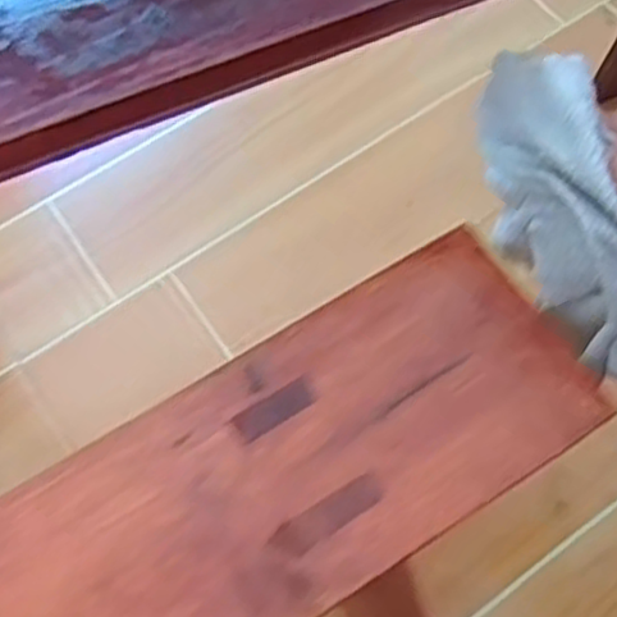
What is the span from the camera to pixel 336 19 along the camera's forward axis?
405 millimetres

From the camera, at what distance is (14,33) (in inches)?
16.16

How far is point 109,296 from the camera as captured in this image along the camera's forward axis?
89.2cm

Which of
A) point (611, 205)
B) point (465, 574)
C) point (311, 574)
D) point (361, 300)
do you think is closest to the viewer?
point (611, 205)

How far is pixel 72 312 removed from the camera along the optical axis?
89.1cm

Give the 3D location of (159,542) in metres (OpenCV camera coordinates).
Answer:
(-0.076, 0.121, 0.461)

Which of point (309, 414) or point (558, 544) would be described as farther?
point (558, 544)

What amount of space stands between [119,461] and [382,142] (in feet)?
1.67

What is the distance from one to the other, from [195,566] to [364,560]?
8.6 cm

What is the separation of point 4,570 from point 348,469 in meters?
0.18

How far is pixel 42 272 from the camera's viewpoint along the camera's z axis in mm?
911

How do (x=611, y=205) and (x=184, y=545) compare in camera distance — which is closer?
(x=611, y=205)

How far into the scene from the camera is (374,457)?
46.0cm

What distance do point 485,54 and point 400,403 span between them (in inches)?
25.40

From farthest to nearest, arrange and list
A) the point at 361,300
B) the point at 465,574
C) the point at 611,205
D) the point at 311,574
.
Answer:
the point at 465,574 → the point at 361,300 → the point at 311,574 → the point at 611,205

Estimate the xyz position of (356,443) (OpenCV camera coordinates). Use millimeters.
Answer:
(25, 71, 462)

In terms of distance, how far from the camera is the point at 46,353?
878 mm

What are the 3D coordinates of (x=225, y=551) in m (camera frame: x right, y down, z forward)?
(-0.042, 0.124, 0.455)

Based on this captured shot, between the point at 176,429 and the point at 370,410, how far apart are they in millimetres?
106

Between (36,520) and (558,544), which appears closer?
(36,520)

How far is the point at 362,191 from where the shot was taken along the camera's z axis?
92.9 cm

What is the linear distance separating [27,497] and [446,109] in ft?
1.79

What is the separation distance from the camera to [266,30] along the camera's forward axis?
0.40 m
